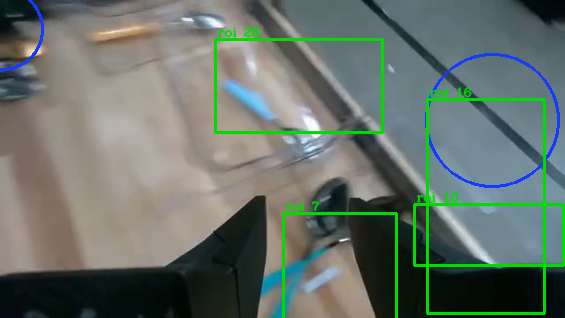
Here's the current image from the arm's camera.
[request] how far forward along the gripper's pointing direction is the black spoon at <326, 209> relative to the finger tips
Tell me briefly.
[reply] Estimated 17.9 cm.
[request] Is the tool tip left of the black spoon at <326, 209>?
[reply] Yes
